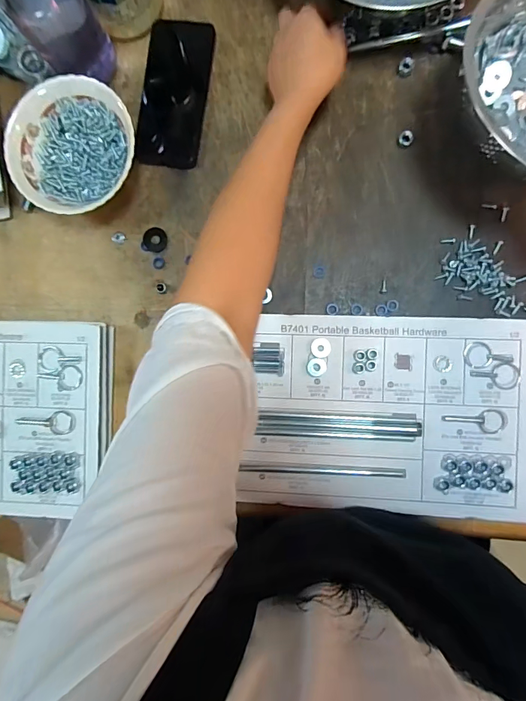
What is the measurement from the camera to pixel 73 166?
1.502ft

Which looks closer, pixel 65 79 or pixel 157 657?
pixel 157 657

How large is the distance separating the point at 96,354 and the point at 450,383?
41.0 cm

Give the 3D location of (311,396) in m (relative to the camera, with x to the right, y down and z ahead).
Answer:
(0.057, 0.055, 0.450)

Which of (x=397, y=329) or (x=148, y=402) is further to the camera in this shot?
(x=397, y=329)

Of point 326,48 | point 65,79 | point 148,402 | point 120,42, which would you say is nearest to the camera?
point 148,402

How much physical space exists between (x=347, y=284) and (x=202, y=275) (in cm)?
20.7

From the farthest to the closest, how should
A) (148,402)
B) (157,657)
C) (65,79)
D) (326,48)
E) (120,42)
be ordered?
(120,42) > (65,79) > (326,48) > (148,402) > (157,657)

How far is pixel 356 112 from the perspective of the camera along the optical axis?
1.458 ft

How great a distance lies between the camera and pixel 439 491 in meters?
0.435

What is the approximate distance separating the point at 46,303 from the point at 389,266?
0.428 meters

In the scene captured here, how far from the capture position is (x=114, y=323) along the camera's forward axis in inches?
18.67

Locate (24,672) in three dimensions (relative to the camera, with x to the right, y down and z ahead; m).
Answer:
(-0.102, 0.137, 0.162)

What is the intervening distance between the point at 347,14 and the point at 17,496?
2.185 feet

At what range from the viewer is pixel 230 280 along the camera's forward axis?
30.9cm

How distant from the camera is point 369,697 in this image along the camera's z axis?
172 mm

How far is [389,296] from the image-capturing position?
44.2 centimetres

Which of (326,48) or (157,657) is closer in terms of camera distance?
(157,657)

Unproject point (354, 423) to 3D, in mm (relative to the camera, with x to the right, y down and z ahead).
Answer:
(108, 86, 447)

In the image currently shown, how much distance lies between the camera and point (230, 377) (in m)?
0.286

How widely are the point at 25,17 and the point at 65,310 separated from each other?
307 millimetres

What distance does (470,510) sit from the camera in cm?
43.4

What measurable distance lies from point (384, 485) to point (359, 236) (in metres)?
0.293
